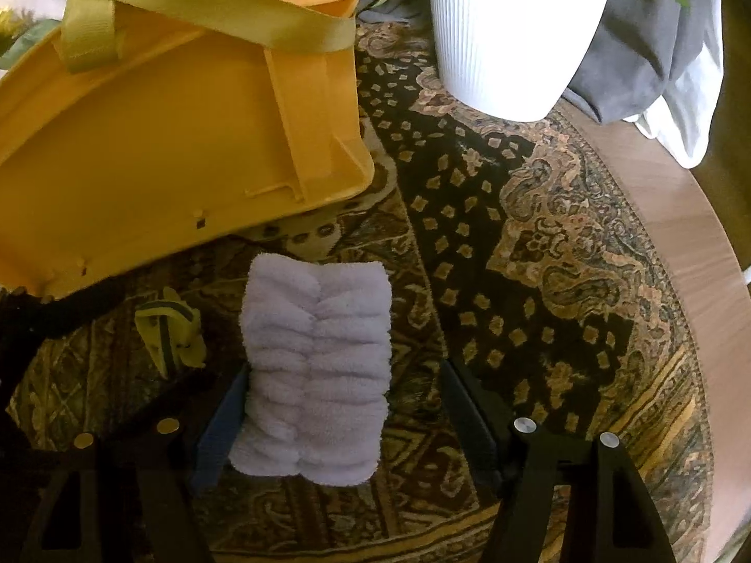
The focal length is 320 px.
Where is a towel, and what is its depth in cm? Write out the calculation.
Pixel: (313, 325)
Edge pixels: (251, 366), (390, 376)
Size in pixels = √((390 − 251)² + (376 − 366)²) = 139 px
Physical size ≈ 4.8 cm
Distance = focal length × physical size / size in pixels = 320 × 4.8 / 139 = 11.1 cm
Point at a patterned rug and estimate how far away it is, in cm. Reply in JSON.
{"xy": [515, 252], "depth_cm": 15.6}
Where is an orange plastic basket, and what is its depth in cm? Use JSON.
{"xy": [204, 135], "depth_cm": 12.0}
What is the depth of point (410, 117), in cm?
21.1
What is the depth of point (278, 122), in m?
0.129
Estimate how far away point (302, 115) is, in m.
0.125
